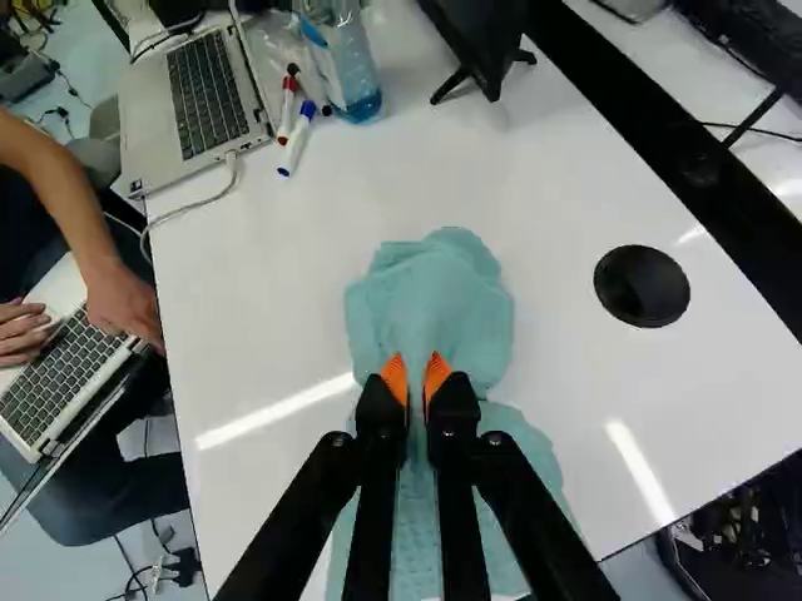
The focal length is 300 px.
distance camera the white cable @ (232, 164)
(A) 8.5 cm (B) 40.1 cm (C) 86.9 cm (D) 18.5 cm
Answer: (B) 40.1 cm
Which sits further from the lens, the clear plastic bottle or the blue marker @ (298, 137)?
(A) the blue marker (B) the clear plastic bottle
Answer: (A) the blue marker
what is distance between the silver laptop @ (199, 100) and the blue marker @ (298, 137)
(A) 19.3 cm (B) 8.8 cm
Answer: (A) 19.3 cm
